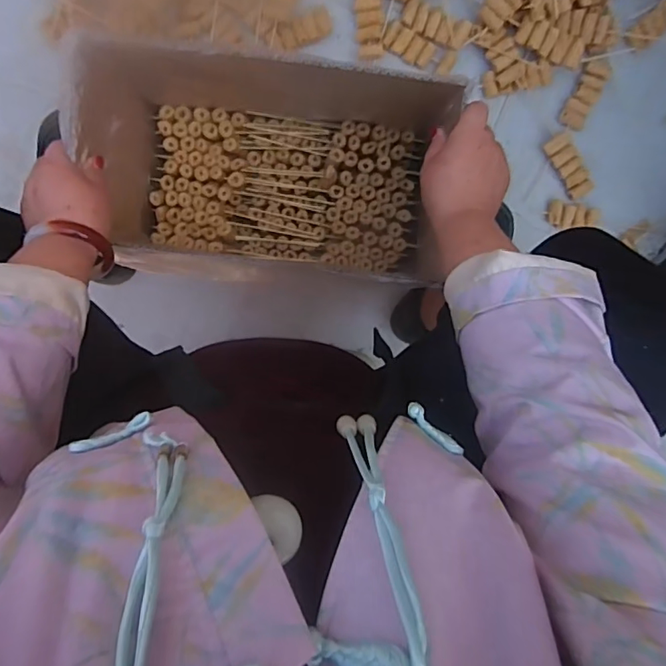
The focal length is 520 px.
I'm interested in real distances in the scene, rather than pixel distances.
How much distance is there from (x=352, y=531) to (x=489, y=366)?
0.581ft

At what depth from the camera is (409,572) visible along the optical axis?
21.6cm

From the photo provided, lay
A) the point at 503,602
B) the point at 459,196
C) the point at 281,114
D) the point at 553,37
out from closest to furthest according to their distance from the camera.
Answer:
the point at 503,602
the point at 459,196
the point at 281,114
the point at 553,37

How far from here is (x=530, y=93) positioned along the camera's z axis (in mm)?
771

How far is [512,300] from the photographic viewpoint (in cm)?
37.3

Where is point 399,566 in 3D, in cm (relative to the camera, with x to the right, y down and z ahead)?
(2.8, 9.7, 21.7)

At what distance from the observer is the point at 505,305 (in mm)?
373

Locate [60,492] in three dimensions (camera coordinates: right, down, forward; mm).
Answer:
(-127, 74, 242)

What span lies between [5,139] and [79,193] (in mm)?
464

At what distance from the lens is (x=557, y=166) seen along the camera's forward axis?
78.7 cm

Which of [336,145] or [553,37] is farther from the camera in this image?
[553,37]

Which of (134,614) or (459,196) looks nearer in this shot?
(134,614)

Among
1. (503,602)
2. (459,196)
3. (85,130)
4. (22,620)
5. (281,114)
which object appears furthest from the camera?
(281,114)

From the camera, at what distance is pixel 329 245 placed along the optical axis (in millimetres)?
688

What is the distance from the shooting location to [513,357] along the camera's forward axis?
1.147 feet

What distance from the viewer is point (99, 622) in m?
0.196

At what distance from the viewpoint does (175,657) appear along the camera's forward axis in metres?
0.194

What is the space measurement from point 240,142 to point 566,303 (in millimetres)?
475

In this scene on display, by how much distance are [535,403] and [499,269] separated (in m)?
0.111

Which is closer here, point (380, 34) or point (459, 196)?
point (459, 196)

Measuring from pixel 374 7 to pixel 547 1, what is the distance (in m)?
0.235

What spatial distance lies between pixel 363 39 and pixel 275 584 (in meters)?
0.758

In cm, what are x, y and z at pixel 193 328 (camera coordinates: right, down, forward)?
(-22.1, -0.7, 82.1)
